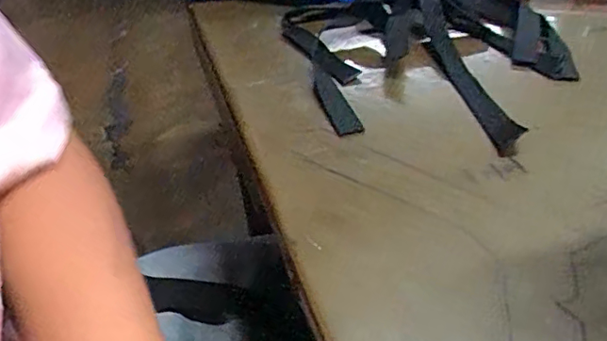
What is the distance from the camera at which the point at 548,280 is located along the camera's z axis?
0.247 m

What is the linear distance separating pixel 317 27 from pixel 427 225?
8.63 inches

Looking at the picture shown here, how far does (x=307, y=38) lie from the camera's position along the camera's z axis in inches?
16.81

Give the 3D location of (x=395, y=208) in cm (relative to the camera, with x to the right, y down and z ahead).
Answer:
(4.7, 2.0, 28.0)

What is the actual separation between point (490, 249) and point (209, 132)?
0.229 metres

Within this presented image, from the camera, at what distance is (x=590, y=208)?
0.274m

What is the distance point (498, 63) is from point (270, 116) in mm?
167

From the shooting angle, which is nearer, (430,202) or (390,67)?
(430,202)

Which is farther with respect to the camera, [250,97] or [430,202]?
[250,97]

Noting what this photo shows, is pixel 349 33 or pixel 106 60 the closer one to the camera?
pixel 349 33

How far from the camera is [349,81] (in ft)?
1.230

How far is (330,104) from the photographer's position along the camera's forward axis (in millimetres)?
360

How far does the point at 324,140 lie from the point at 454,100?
90 mm

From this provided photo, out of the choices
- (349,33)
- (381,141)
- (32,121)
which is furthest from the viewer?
(349,33)

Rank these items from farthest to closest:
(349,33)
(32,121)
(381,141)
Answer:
(349,33) → (381,141) → (32,121)

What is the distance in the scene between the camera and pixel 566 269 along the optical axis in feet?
0.817

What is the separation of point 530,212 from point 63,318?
0.219 meters

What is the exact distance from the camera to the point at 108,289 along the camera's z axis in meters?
0.236

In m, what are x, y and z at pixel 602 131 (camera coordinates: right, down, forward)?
(0.176, -0.023, 0.322)

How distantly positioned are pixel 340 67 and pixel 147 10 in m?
0.206

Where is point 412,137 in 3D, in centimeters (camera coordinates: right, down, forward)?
(6.3, -1.9, 31.8)

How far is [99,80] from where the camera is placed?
1.665ft

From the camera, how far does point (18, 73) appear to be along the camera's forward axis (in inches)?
10.89
